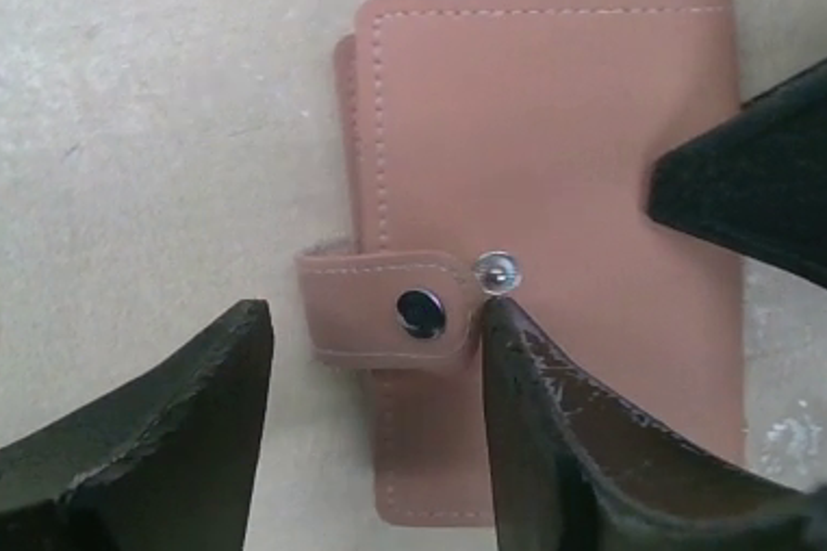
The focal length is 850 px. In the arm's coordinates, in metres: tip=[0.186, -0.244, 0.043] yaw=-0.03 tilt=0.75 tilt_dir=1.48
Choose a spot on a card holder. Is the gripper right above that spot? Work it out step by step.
Card holder: at (509, 120)
Spot straight below the gripper: (373, 301)
Offset right in the picture ≈ 0.026 m
Offset up in the picture ≈ 0.034 m
Picture right, in the arm's axes = (cos(yaw), sin(yaw)) = (cos(-0.03), sin(-0.03)) = (1.000, -0.030)
Picture up, in the arm's axes = (-sin(yaw), cos(yaw)) = (0.030, 1.000)
Move = offset right × picture right + offset up × picture up = 0.026 × (1.000, -0.030) + 0.034 × (0.030, 1.000) = (0.027, 0.033) m
Target = tip + move = (0.186, -0.244) + (0.027, 0.033) = (0.213, -0.211) m
Distance to move = √(0.027² + 0.033²) = 0.043 m
Lined up (within 0.02 m)? 0.043 ≥ 0.02, so no
